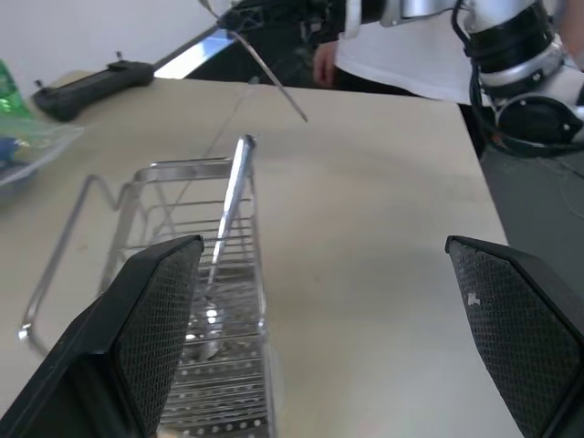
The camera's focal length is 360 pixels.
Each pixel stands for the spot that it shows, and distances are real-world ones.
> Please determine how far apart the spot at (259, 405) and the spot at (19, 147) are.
0.410 meters
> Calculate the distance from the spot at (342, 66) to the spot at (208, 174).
0.637 meters
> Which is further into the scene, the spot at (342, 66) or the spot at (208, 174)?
the spot at (342, 66)
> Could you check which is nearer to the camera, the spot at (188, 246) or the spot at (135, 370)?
the spot at (135, 370)
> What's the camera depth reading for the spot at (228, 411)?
0.255 meters
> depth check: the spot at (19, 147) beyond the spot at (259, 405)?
yes
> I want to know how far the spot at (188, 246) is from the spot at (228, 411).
0.210 meters
